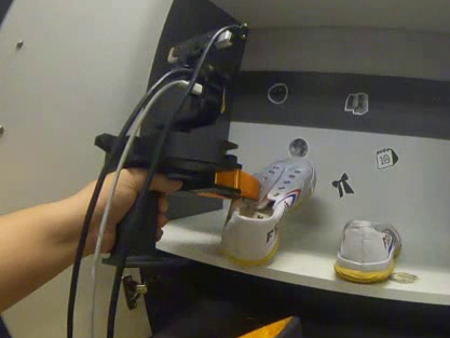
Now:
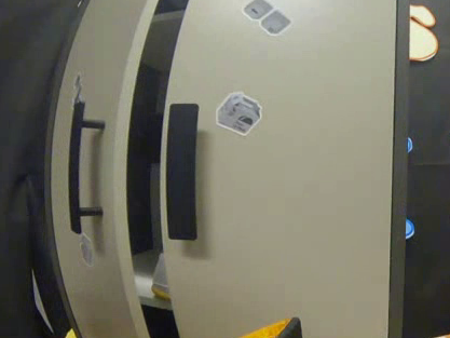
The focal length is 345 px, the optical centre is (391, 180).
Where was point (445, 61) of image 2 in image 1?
out of view
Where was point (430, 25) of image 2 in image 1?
out of view
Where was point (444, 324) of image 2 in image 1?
out of view
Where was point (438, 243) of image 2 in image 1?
out of view
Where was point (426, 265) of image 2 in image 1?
out of view
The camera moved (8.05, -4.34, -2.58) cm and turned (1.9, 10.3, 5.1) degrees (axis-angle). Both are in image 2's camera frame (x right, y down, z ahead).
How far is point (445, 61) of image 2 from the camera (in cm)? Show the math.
In image 1: out of view, so can't triangulate
Depth ≈ 99.8 cm
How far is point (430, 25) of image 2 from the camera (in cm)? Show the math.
In image 1: out of view, so can't triangulate
Depth ≈ 101.5 cm
